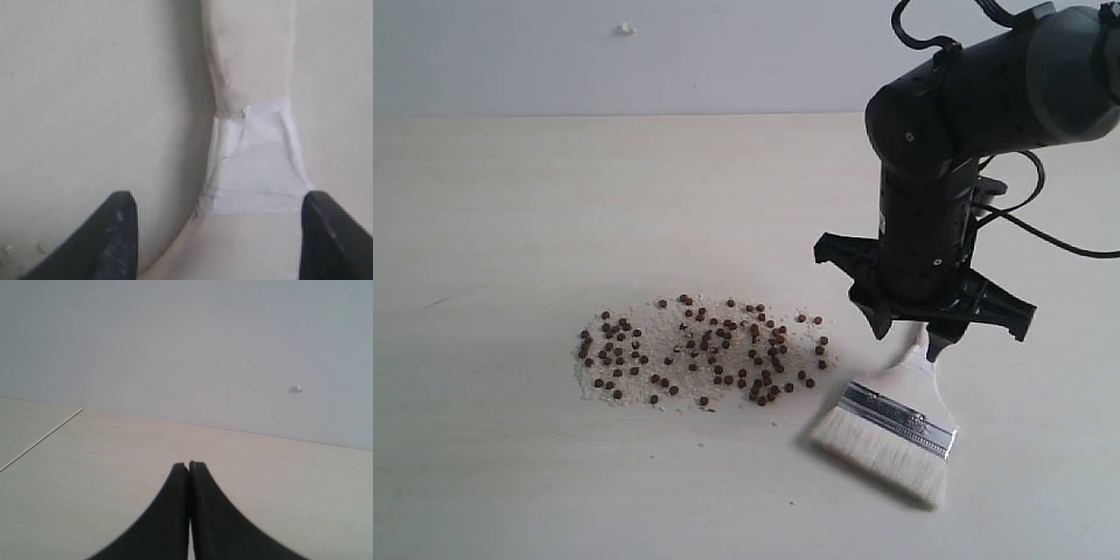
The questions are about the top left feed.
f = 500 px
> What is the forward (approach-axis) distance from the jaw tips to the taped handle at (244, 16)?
Estimated 3.2 centimeters.
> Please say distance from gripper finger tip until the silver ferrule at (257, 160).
2.9 centimeters, roughly.
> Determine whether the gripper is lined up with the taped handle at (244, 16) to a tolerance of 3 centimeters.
no
